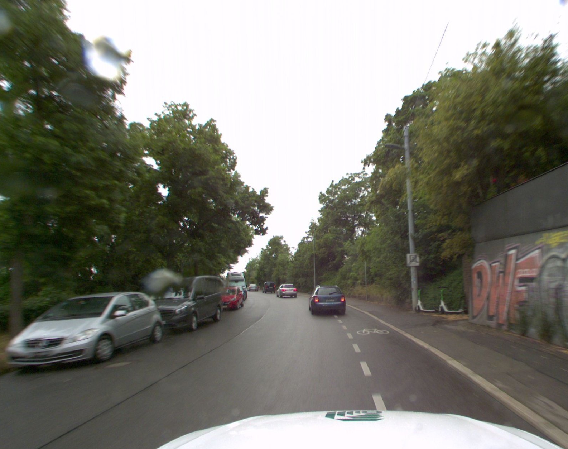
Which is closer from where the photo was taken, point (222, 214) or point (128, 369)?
point (128, 369)

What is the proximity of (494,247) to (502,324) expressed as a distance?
86.6 inches

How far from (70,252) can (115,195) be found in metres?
2.84

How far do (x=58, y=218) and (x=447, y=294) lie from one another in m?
13.8

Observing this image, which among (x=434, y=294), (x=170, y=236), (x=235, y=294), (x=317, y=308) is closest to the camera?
(x=434, y=294)

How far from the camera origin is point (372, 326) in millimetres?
11264

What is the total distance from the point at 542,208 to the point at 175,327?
11.9 metres

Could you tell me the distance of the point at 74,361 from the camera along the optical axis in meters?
8.02

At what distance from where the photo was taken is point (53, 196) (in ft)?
34.2

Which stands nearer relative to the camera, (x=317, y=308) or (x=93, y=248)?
(x=93, y=248)

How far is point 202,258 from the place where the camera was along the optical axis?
24699 mm

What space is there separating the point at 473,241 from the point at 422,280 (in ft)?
26.3

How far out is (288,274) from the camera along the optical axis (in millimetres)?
60535

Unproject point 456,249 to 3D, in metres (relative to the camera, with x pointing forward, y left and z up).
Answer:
(10.82, -5.77, -0.79)

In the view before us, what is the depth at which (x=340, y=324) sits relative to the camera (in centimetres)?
1241

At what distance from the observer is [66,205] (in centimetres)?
1059

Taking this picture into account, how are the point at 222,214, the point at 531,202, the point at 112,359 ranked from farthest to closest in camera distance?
the point at 222,214 → the point at 112,359 → the point at 531,202

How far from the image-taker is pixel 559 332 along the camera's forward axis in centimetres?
569

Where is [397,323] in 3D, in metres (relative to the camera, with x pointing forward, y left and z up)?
(11.53, -4.05, -3.43)

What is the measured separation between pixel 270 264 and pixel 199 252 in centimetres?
4576

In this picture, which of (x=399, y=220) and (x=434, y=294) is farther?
(x=399, y=220)

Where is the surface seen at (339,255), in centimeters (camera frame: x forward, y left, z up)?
(4075, -678, -363)

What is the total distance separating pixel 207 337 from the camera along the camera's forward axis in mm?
11059
